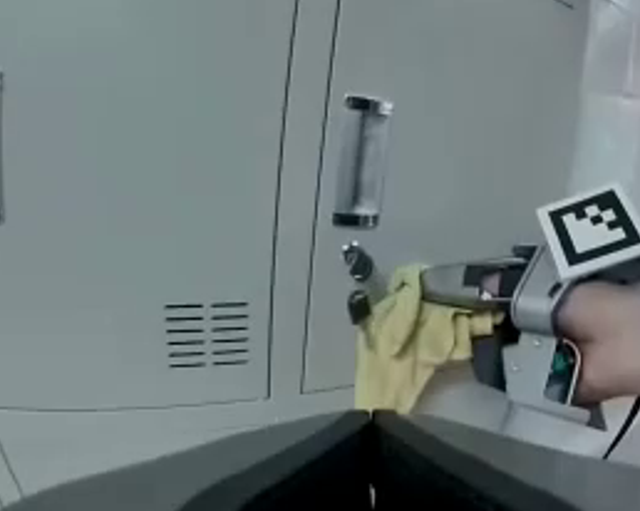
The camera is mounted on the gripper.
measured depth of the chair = no chair in view
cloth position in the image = (403, 333)
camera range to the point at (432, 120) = 301 mm
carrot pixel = not in view
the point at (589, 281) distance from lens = 205 mm
